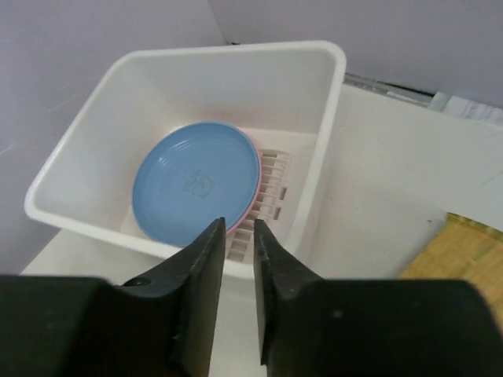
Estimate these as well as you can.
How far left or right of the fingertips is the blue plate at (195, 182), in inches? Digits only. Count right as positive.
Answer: -3.2
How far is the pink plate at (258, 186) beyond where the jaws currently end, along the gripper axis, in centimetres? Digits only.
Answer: 18.3
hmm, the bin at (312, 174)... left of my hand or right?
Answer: right
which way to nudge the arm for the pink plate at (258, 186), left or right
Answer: right
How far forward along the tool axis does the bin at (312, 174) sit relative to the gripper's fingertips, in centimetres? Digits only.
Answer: 10.2
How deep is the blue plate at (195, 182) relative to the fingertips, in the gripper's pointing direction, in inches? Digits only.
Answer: 8.8
